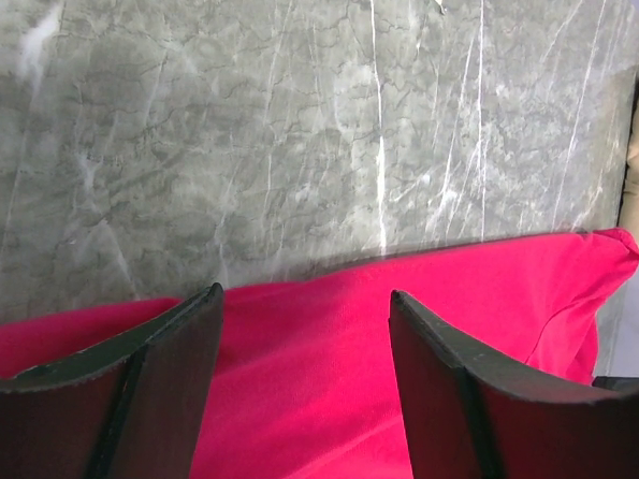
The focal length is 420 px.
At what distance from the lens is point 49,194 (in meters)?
0.114

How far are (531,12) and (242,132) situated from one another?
0.822 feet

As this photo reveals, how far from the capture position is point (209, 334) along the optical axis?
13.6 cm

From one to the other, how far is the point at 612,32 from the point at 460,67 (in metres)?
0.293

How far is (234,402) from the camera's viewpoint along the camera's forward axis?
6.33 inches

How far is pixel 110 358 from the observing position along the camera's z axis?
84 millimetres

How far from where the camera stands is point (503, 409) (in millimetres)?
56

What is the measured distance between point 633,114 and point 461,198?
16.18 inches

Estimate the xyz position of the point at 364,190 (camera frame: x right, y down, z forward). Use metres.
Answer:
(0.021, -0.023, 0.201)

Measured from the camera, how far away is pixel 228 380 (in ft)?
0.518

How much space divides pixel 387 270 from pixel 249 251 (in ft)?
0.268

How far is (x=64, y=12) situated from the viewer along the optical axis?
0.362 feet

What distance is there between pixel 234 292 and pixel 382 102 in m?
0.113

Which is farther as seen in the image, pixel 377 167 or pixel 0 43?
pixel 377 167

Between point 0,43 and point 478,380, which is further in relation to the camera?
point 0,43

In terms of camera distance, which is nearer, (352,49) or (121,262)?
(121,262)

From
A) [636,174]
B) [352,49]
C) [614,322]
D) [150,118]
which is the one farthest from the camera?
[614,322]

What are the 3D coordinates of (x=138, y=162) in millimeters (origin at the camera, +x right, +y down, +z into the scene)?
(-56, -23, 129)

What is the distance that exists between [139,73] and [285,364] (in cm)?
12.1

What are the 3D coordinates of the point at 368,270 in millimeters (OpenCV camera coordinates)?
(24, 15, 205)

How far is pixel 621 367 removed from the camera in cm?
69.3

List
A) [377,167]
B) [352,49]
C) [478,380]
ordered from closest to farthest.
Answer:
1. [478,380]
2. [352,49]
3. [377,167]

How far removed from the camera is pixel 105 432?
7.2 centimetres
